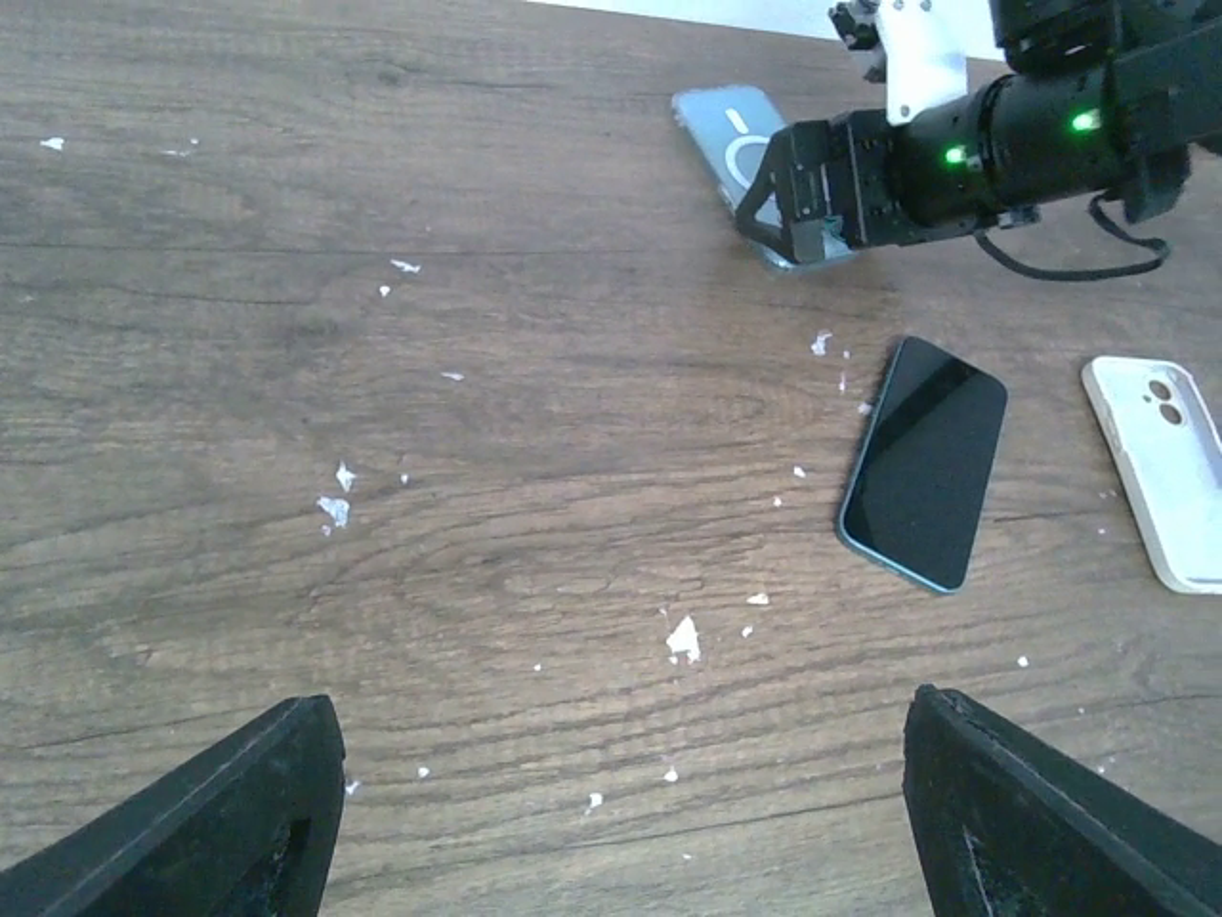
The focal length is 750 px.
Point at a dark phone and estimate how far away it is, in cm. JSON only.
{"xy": [913, 501], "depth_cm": 39.1}
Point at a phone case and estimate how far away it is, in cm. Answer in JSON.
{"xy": [1148, 402], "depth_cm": 47.1}
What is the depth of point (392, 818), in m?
0.28
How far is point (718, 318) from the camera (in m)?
0.42
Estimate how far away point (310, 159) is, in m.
0.41
